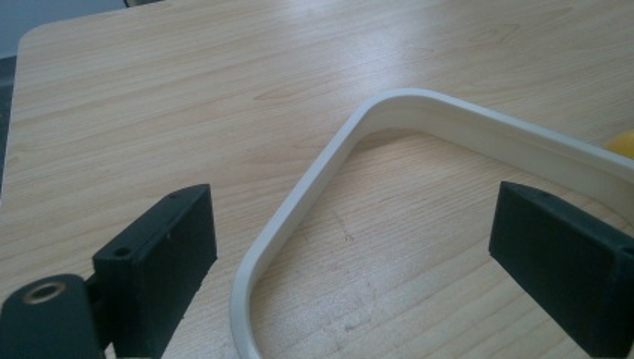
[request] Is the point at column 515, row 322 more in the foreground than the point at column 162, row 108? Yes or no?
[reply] Yes.
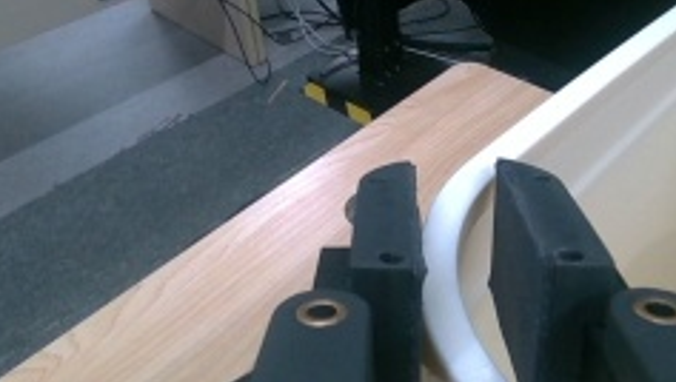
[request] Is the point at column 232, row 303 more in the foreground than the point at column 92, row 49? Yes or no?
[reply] Yes.
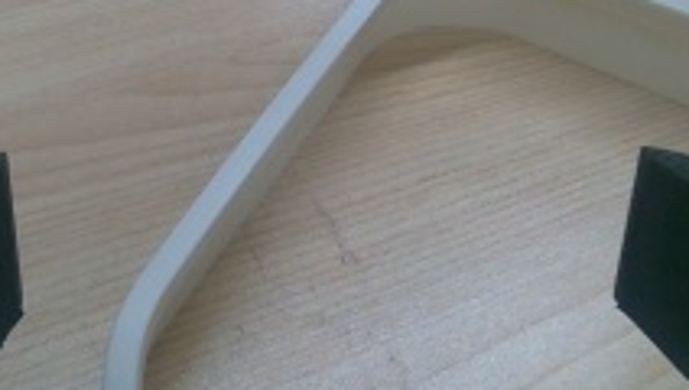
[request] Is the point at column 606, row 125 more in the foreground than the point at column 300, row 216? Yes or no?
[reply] No.
